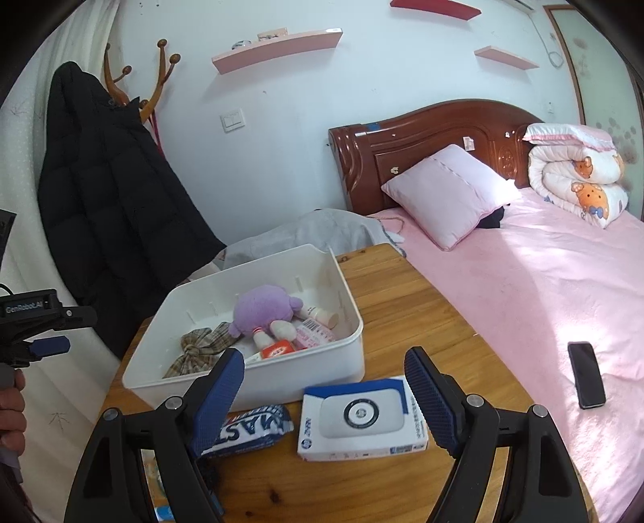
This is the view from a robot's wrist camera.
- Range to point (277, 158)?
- approximately 0.880 metres
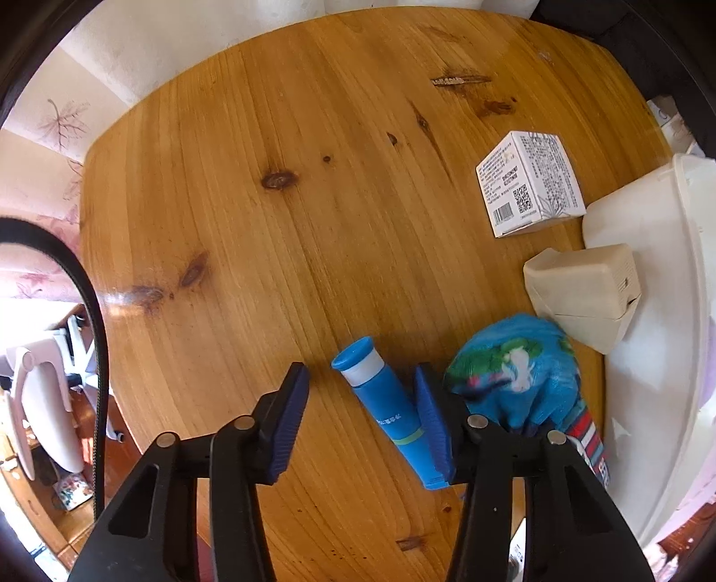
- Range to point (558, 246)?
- approximately 0.139 metres
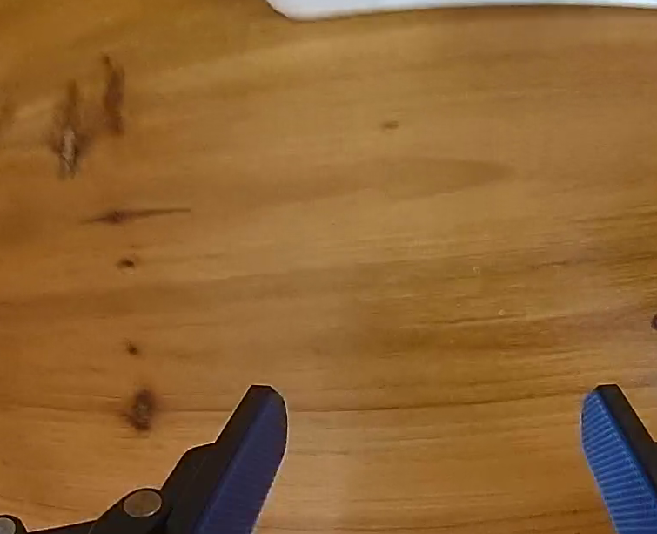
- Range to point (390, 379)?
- approximately 0.202 metres
